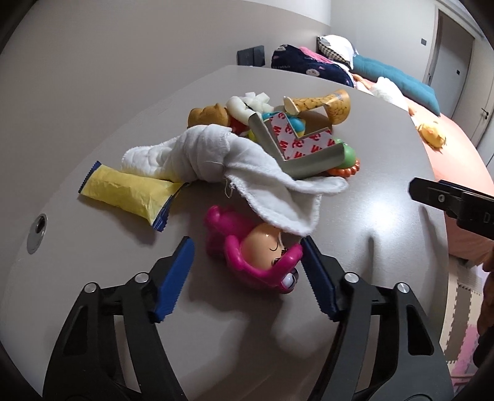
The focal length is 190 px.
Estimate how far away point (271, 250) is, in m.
0.094
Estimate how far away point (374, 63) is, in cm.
122.0
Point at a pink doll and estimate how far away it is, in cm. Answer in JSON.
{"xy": [256, 256], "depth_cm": 9.2}
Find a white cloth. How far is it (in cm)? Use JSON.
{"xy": [215, 163], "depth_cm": 13.1}
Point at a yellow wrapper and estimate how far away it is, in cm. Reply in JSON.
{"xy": [129, 191], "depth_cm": 13.6}
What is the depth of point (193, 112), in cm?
17.9
